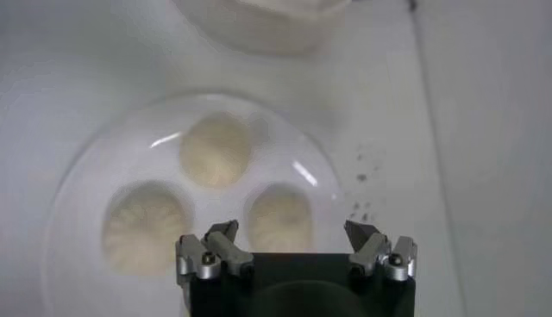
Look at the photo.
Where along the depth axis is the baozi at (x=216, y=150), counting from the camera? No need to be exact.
The baozi at (x=216, y=150) has a depth from the camera of 0.34 meters.
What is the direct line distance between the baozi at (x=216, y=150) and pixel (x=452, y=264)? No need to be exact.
The baozi at (x=216, y=150) and pixel (x=452, y=264) sit about 0.39 meters from each other.
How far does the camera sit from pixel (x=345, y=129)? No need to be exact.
The picture puts pixel (x=345, y=129) at a depth of 0.41 meters.
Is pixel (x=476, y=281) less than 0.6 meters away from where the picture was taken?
Yes.
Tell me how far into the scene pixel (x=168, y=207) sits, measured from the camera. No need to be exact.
Pixel (x=168, y=207) appears at a camera distance of 0.31 meters.
